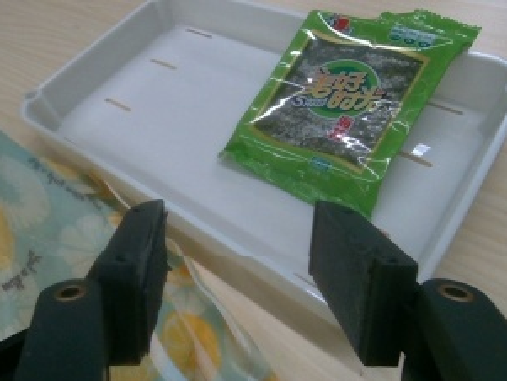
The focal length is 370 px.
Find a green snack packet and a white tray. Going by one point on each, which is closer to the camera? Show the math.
Green snack packet: at (327, 120), depth ≈ 24.7 cm
White tray: at (137, 110), depth ≈ 32.6 cm
Depths: 24.7 < 32.6
Closer: green snack packet
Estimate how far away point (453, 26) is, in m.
0.242
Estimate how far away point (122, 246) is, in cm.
7.9
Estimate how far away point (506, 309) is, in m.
0.191
